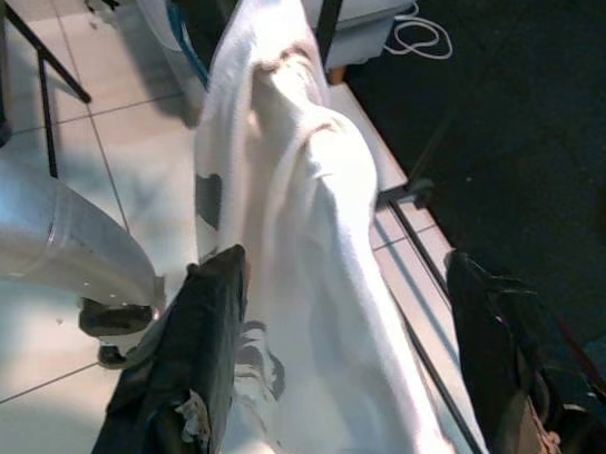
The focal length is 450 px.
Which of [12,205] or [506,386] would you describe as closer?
[506,386]

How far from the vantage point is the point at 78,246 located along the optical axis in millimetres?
419

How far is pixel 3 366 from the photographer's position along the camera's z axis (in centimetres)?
83.2

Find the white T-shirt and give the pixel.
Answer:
(295, 228)

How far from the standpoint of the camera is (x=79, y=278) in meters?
0.448

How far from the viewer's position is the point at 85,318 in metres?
0.550

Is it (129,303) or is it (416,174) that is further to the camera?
(416,174)

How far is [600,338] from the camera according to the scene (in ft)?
3.117

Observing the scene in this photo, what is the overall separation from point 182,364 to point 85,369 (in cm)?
89.9

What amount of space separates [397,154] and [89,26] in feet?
2.876

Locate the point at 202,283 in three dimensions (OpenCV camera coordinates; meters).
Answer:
(-0.019, 0.010, 0.084)

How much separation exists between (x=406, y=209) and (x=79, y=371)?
745mm

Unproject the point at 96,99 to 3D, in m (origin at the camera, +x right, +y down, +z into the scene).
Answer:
(-0.500, -0.309, 1.082)

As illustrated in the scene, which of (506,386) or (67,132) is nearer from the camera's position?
(506,386)

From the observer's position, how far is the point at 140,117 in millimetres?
1076

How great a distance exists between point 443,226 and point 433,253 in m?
0.071

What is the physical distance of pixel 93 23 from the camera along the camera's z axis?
3.885 feet

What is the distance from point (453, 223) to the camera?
1.039 meters
